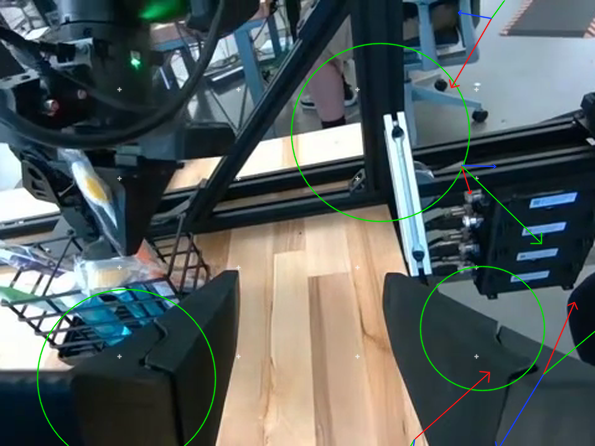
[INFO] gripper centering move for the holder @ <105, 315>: left 16 centimetres / down 13 centimetres
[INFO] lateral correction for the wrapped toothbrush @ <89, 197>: left
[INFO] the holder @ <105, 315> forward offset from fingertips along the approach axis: 20 centimetres
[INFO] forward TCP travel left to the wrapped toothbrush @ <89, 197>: 17 centimetres
